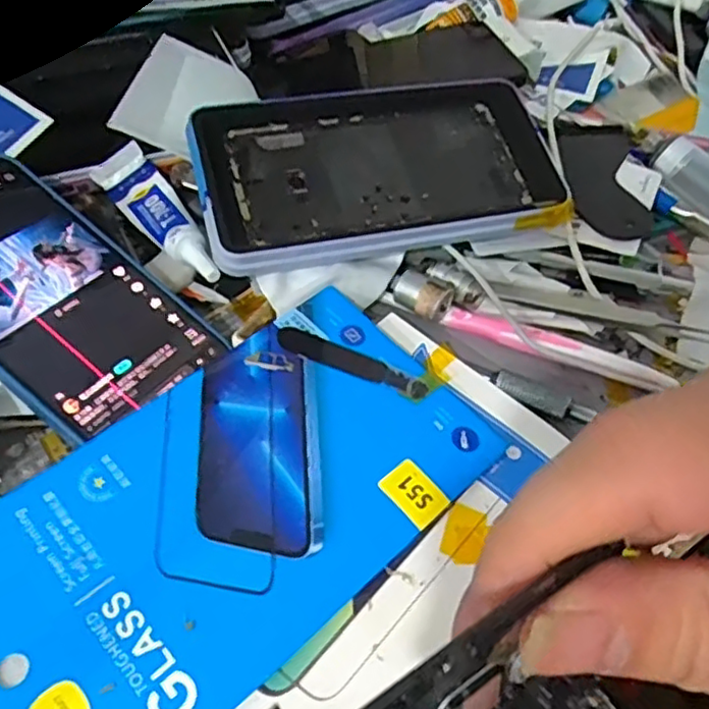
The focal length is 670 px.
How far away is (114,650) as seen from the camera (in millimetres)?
222

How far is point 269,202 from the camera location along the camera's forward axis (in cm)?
33.4

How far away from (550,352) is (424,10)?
318 mm

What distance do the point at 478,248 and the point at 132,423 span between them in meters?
0.199

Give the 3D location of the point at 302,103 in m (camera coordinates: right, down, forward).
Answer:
(-0.029, -0.139, 0.367)

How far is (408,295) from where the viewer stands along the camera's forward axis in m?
0.330

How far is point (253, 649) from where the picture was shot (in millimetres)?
229

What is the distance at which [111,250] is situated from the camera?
320mm

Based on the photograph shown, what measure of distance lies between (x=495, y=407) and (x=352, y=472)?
3.04 inches

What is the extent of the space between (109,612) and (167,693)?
34mm

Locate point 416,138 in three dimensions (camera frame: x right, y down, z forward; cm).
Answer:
(3.4, -12.0, 36.8)

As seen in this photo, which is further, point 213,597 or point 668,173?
point 668,173

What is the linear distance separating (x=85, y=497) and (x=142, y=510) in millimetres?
22

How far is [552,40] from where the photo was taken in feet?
1.548

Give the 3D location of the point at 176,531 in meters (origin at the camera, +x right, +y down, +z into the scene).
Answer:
(-0.066, 0.066, 0.249)

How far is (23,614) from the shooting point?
226mm

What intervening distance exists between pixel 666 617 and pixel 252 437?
0.189 m

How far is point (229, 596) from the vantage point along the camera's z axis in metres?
0.235

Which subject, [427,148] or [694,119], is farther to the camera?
[694,119]

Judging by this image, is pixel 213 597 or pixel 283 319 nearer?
pixel 213 597

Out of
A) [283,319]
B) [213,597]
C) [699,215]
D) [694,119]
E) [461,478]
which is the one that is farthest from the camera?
[694,119]

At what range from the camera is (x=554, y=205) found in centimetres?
34.5

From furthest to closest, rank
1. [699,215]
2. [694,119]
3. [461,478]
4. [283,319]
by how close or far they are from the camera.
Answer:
[694,119]
[699,215]
[283,319]
[461,478]
